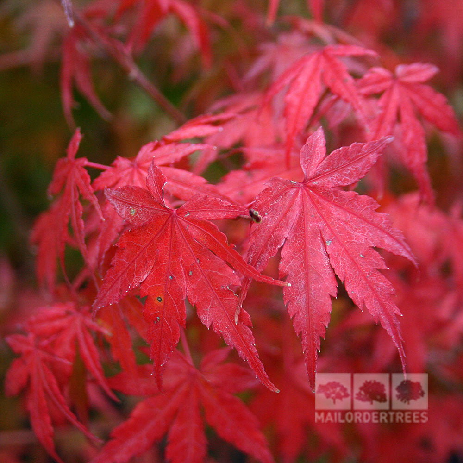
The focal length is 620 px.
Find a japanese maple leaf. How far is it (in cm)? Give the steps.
Position in the image: (327, 240)
Edges: (312, 386), (320, 129)
Size in the image = √((320 - 312)² + (386 - 129)²) = 257 px
True size ≈ 6.5 cm
Depth = focal length × true size / size in the image = 620 × 6.5 / 257 = 15.7 cm
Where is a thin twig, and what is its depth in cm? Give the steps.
Position in the image: (129, 66)
Edges: (73, 10), (184, 122)
Size in the image = √((184 - 73)² + (122 - 10)²) = 158 px
True size ≈ 5.8 cm
Depth = focal length × true size / size in the image = 620 × 5.8 / 158 = 22.8 cm
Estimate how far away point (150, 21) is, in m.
0.229
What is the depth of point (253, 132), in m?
0.220
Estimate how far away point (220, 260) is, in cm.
15.4
